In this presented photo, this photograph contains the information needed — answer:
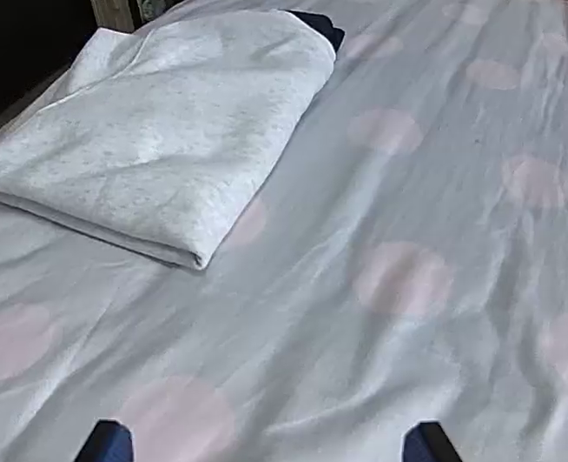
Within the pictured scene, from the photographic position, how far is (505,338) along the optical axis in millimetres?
326

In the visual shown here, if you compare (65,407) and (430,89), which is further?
(430,89)

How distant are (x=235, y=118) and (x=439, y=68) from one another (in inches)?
10.57

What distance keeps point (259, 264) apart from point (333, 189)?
97 mm

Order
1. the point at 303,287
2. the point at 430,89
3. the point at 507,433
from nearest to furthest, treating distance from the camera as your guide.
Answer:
the point at 507,433
the point at 303,287
the point at 430,89

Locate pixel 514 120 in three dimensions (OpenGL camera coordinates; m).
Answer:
(0.233, 0.116, -0.497)

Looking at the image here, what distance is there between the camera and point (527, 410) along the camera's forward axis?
0.289 metres

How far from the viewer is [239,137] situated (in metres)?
0.426

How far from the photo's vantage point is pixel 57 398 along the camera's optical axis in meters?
0.309

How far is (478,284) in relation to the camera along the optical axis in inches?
14.14

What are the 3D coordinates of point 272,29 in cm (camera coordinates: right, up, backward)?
(-1.1, 20.4, -50.9)

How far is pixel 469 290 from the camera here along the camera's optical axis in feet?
1.166

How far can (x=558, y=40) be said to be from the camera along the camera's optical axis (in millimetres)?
631

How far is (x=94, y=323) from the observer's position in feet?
1.148

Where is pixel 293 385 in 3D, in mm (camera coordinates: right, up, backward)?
(6, -92, -311)

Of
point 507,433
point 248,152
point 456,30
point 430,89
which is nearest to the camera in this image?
point 507,433

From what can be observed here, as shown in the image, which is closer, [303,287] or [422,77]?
[303,287]

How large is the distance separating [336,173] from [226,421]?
0.232 meters

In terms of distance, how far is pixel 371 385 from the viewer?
0.307 metres

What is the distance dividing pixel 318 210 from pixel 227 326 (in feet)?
0.407

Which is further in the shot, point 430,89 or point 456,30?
point 456,30

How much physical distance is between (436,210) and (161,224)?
0.692ft

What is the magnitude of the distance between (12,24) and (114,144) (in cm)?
127.9
